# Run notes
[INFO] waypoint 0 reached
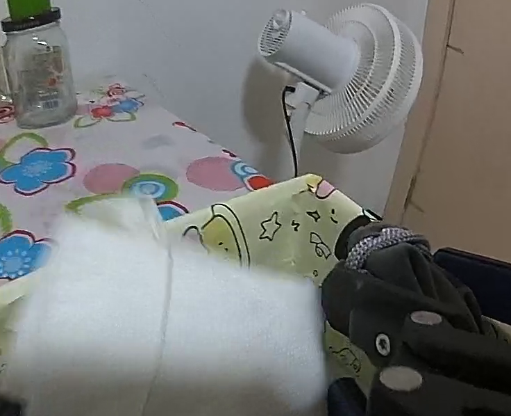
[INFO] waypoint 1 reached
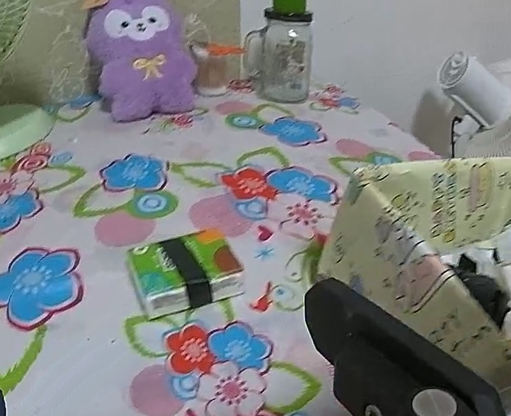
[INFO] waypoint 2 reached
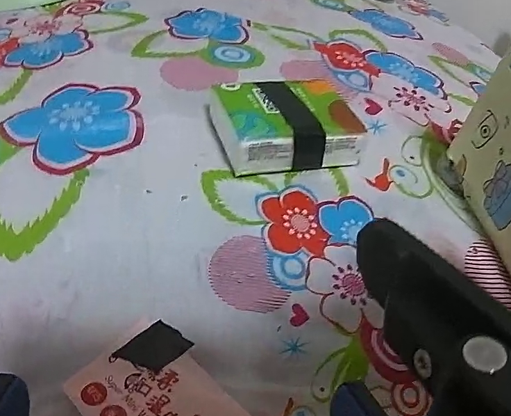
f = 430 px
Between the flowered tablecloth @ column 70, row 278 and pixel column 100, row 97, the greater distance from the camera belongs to pixel column 100, row 97.
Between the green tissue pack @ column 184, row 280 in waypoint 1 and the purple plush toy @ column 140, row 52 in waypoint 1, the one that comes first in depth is the green tissue pack.
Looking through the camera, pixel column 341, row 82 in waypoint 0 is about 0.710 meters away.
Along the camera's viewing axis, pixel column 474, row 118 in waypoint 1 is 0.801 meters out.
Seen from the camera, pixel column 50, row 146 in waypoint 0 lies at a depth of 0.431 meters.
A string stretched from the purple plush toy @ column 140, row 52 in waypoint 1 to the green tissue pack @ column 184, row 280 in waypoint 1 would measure 0.383 meters.
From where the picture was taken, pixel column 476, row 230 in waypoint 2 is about 0.216 meters away.
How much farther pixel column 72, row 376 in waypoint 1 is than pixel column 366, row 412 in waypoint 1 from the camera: 0.164 meters.
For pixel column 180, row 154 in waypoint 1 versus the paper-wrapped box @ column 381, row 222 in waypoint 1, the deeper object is pixel column 180, row 154 in waypoint 1.
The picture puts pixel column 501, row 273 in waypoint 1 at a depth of 0.215 meters.
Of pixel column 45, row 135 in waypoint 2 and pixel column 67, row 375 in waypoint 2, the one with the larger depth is pixel column 45, row 135 in waypoint 2.
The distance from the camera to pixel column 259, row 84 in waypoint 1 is 0.654 meters.
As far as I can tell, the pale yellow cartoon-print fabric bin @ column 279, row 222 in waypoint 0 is 0.209 meters from the camera.
